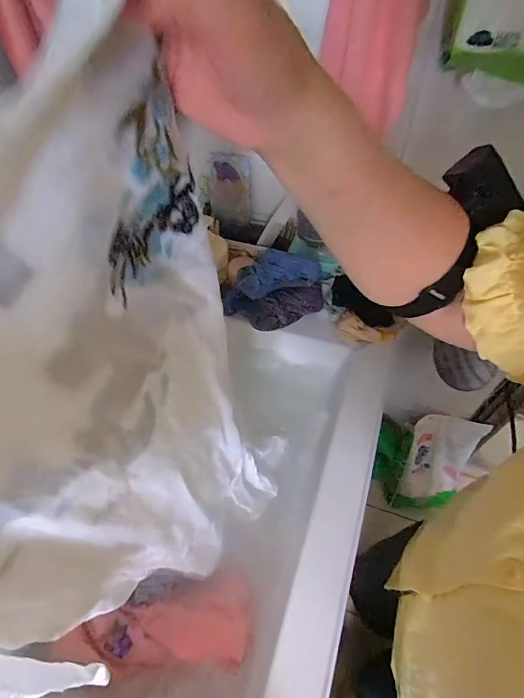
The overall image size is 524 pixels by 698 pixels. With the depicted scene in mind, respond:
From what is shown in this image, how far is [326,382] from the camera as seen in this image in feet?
2.429

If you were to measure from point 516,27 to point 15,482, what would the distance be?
0.551m

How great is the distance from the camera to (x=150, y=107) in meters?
0.188

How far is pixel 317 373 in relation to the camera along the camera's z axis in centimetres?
74.3

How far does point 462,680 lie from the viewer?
277mm

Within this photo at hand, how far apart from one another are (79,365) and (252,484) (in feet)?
1.555

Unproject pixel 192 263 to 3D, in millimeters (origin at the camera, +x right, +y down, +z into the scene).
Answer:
(-49, -60, 273)

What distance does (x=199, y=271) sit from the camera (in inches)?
11.11

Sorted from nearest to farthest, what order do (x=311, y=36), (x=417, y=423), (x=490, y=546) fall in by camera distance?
(x=490, y=546), (x=311, y=36), (x=417, y=423)

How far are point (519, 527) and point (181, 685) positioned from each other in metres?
0.467

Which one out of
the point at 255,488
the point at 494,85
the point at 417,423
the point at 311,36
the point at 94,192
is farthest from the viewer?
the point at 417,423

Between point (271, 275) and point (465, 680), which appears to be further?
point (271, 275)

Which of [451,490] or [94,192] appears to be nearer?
[94,192]

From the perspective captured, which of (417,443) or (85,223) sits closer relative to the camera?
(85,223)

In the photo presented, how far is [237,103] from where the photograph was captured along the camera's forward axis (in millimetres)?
196

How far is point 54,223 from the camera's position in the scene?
0.516 ft

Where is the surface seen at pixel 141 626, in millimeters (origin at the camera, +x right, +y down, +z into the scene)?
(-160, 362, 526)

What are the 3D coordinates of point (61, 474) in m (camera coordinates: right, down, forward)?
(-0.104, 0.064, 0.202)

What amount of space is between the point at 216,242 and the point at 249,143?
1.751 ft

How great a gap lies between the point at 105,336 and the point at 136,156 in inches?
3.67

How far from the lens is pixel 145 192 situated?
20.9cm

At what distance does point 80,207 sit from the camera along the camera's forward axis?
16.8 centimetres

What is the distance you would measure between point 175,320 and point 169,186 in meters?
0.091
